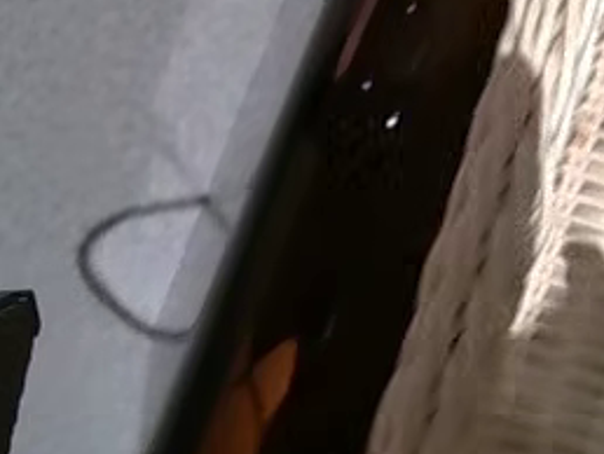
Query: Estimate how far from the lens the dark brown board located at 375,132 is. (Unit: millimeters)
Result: 217 millimeters.
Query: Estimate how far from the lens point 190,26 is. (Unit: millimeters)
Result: 533 millimeters.
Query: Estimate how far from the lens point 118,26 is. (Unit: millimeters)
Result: 525 millimeters.
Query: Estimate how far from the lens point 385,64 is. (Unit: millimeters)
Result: 220 millimeters.
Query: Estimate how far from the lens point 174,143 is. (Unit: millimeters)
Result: 539 millimeters.
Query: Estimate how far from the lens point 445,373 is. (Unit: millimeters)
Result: 162 millimeters.
